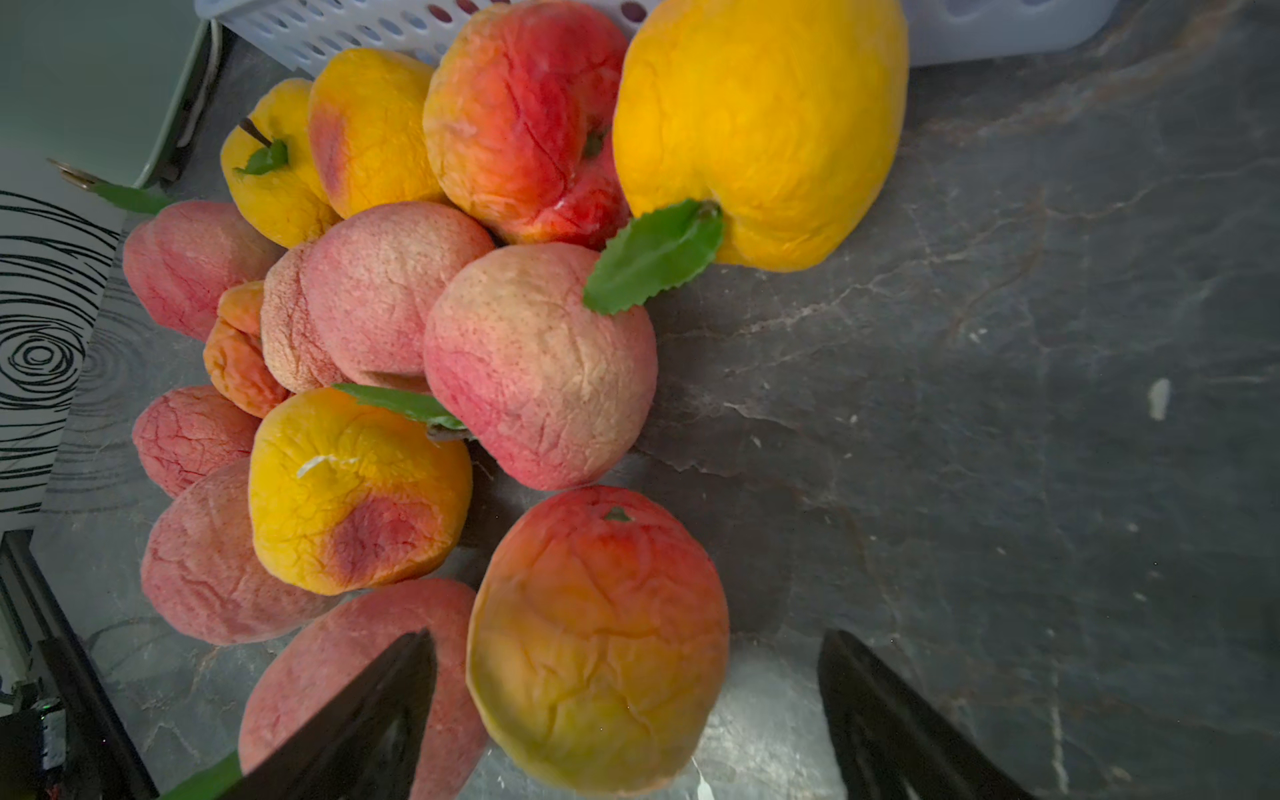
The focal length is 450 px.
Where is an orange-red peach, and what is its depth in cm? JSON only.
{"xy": [595, 637], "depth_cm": 9.0}
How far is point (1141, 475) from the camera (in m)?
0.102
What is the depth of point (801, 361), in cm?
13.9
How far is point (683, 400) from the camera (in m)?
0.155
